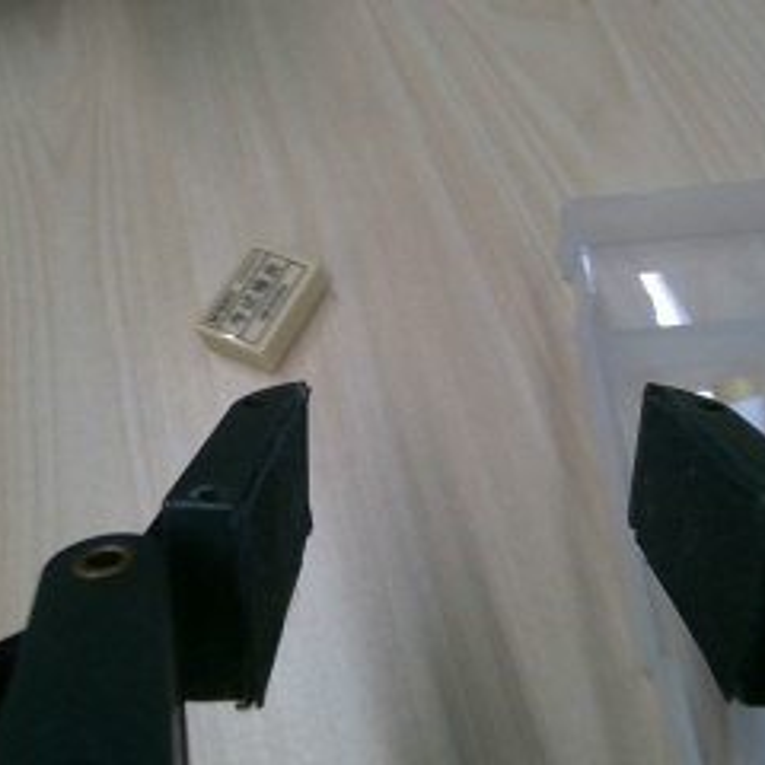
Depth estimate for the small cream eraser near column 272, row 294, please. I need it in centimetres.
18.9 cm
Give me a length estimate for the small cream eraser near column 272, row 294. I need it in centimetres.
3.3 cm
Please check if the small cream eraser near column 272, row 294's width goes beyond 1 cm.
yes
